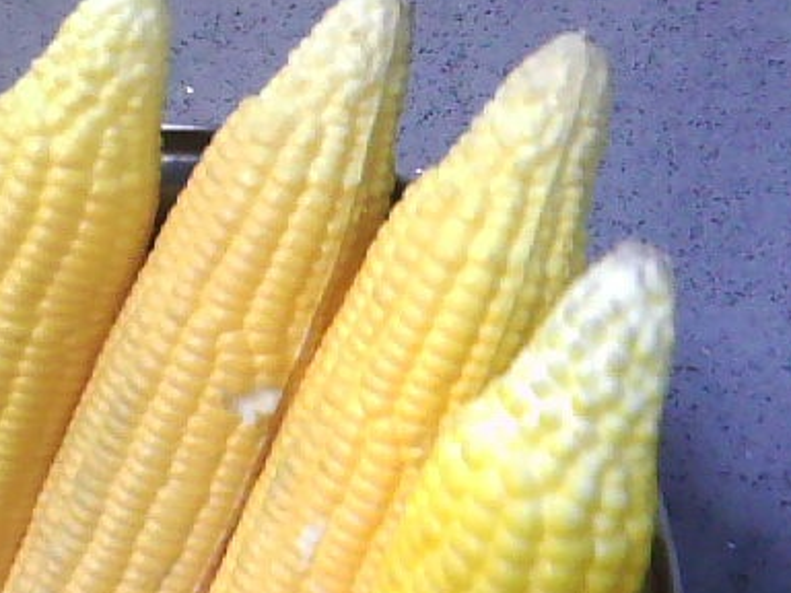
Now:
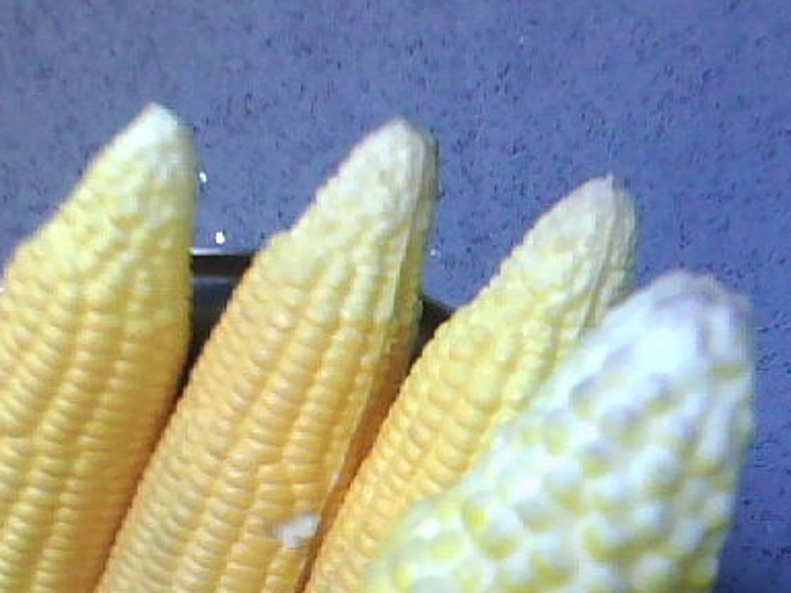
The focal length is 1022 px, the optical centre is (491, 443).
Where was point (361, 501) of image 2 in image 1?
[323, 369]
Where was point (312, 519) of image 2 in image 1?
[273, 395]
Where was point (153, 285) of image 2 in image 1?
[121, 144]
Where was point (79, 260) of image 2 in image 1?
[46, 113]
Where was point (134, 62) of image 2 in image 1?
out of view
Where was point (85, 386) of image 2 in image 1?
[48, 246]
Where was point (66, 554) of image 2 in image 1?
[22, 427]
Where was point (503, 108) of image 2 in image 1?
[493, 31]
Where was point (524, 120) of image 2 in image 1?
[514, 44]
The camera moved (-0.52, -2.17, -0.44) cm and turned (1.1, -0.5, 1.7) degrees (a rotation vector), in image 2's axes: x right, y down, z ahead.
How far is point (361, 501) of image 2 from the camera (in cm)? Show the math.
Same point in image 1: (323, 369)
Lens distortion: small
Corrected for the turn = (323, 369) rotated by (-1.1, 0.5, -1.7) degrees = (331, 394)
Parallax in y = 394 - 501 = -107 px
Pixels from centre = 394 - 443 = -49 px
Depth = (focal length · move down - pixels from centre · move ahead) / parallax = (1022 · (-2.17) - (-49) · (-0.44)) / (-107) = (-2217.74 - 21.56) / (-107) = -2239.3 / (-107) = 20.9 cm
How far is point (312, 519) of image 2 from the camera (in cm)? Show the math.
Same point in image 1: (273, 395)
Lens distortion: small
Corrected for the turn = (273, 395) rotated by (-1.1, 0.5, -1.7) degrees = (281, 421)
Parallax in y = 421 - 519 = -98 px
Pixels from centre = 421 - 443 = -22 px
Depth = (focal length · move down - pixels from centre · move ahead) / parallax = (1022 · (-2.17) - (-22) · (-0.44)) / (-98) = (-2217.74 - 9.68) / (-98) = -2227.42 / (-98) = 22.7 cm
